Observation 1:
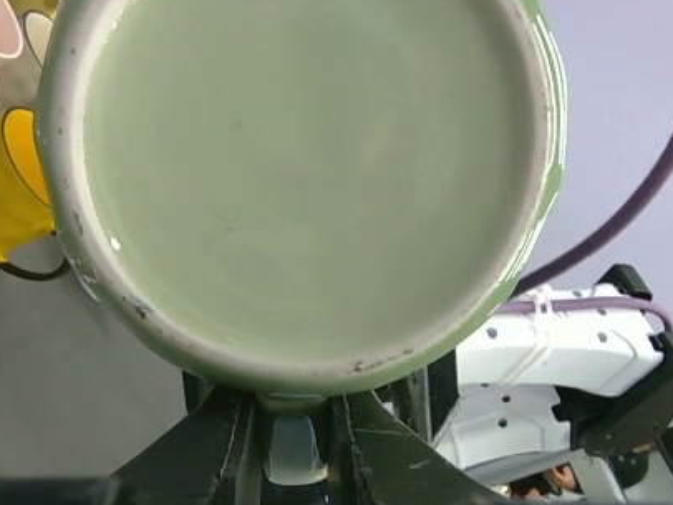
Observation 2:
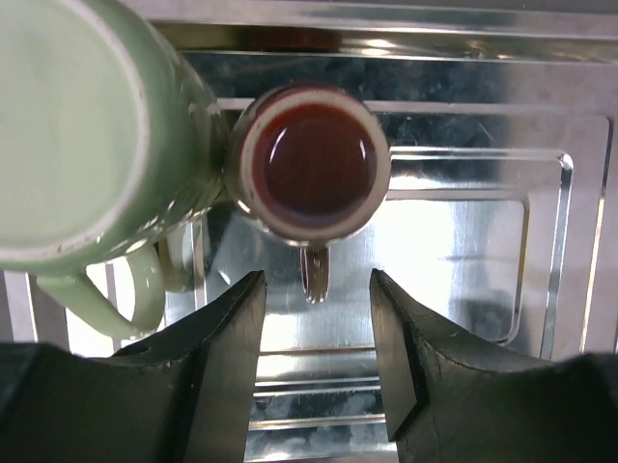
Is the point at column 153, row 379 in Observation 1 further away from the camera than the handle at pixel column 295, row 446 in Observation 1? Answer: Yep.
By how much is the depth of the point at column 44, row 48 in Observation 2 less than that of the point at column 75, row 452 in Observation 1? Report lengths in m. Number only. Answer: 0.386
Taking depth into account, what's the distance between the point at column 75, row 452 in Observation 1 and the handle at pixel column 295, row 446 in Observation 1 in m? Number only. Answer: 0.428
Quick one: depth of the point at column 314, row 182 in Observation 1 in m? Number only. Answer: 0.090
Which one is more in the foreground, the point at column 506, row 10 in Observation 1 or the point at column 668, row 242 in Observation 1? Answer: point at column 506, row 10 in Observation 1
